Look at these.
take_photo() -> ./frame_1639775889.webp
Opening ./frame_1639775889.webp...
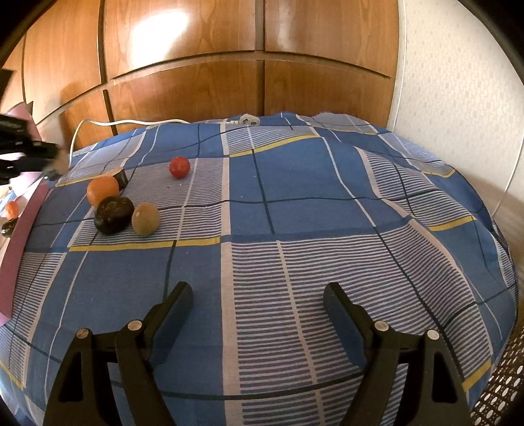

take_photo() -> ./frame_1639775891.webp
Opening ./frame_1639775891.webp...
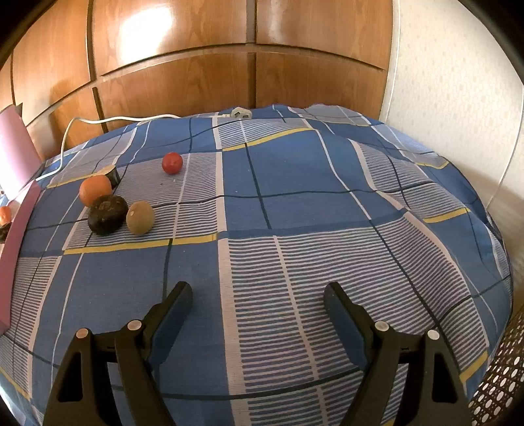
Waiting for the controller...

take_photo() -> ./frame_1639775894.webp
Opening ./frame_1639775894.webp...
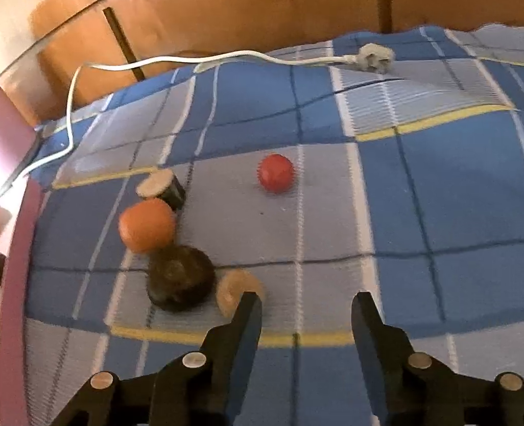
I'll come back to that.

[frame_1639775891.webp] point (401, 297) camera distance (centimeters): 10.9
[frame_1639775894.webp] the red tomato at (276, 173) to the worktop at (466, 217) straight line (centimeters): 12.9
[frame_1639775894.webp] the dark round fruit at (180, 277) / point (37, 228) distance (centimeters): 23.7
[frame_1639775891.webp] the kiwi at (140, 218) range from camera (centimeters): 14.0
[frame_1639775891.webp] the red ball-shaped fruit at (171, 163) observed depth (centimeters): 20.6
